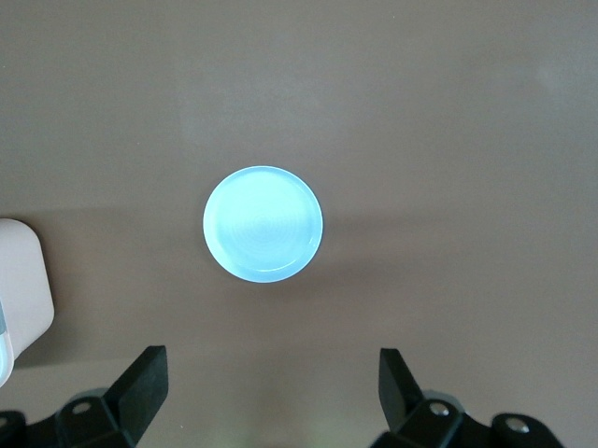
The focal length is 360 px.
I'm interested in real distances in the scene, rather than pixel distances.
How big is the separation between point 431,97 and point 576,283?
0.41 metres

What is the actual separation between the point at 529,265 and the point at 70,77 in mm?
790

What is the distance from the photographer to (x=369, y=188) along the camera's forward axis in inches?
22.76

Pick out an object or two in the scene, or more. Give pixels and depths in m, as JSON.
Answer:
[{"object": "box", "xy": [19, 280], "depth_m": 0.489}]

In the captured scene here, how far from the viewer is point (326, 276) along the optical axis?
0.60m

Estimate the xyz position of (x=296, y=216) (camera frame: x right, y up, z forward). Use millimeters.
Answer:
(-7, 15, 578)

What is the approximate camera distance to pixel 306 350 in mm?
624

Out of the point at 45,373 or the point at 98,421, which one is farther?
the point at 45,373

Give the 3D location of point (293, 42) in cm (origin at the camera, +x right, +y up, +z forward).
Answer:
(-1.1, 27.2, 53.4)

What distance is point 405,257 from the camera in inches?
23.69

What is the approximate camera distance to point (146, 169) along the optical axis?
0.56 metres

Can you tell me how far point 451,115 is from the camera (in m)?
0.56

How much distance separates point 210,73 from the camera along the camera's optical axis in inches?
21.13

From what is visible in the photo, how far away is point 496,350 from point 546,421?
0.18 metres

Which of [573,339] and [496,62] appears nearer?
[496,62]

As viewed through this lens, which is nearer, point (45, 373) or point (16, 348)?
point (16, 348)

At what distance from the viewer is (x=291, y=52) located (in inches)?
21.12

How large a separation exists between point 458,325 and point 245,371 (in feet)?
1.25
